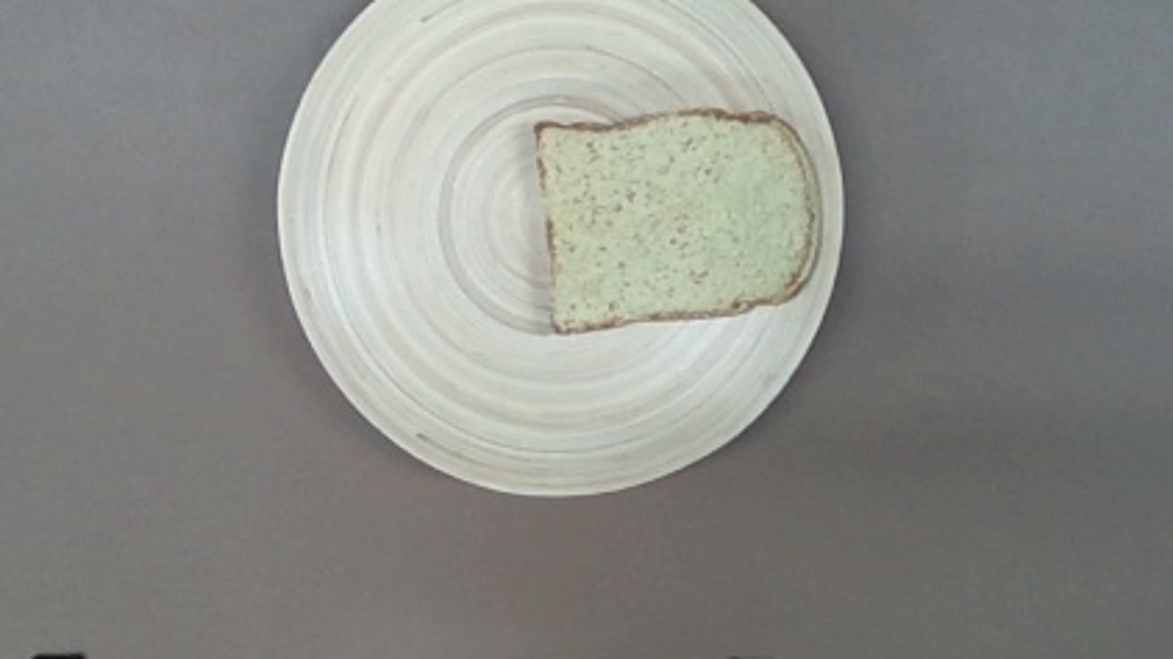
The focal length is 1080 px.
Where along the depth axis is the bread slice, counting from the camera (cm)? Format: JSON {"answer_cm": 57.4}
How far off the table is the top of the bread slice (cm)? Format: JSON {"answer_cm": 5.0}
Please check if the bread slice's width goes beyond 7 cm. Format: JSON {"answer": true}
